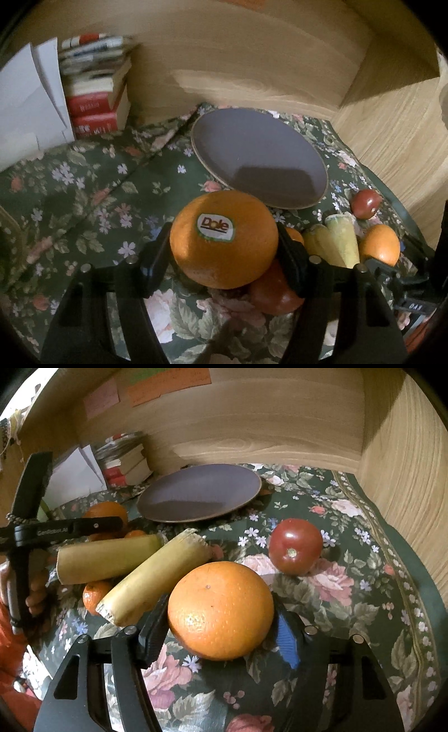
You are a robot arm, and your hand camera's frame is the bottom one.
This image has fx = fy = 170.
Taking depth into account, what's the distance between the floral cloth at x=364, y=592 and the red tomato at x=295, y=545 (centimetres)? 8.5 centimetres
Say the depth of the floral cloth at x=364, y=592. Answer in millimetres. 114 millimetres
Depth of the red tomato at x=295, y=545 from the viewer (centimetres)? 12.3 centimetres
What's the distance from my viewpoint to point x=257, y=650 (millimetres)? 101 millimetres
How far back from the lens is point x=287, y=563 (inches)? 5.1 inches
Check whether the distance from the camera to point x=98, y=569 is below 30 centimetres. yes
